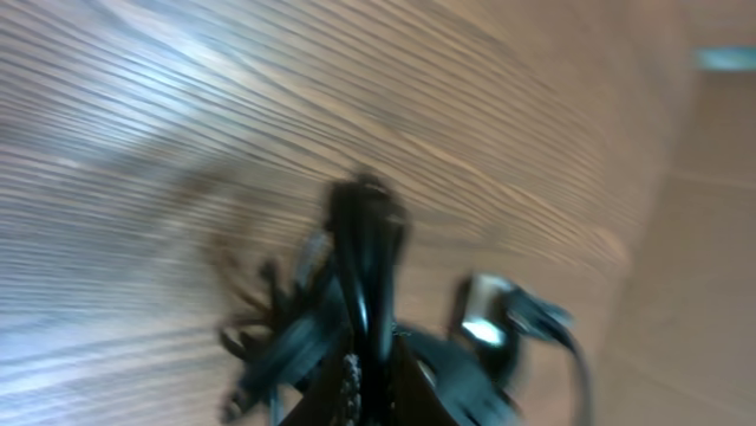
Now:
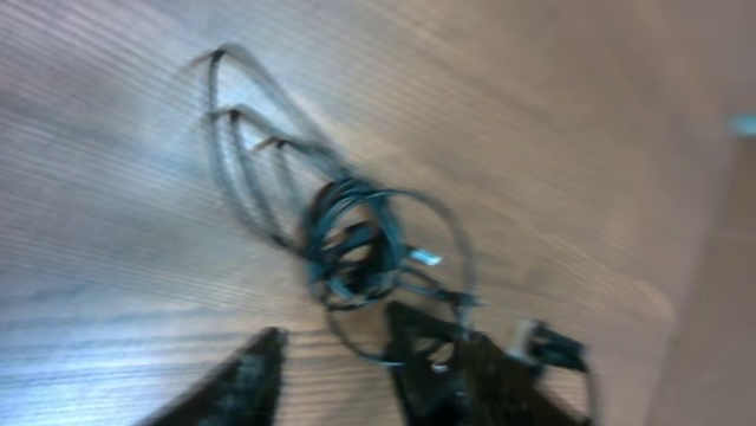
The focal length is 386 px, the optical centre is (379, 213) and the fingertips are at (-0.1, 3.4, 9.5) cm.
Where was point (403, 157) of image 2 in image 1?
[338, 106]
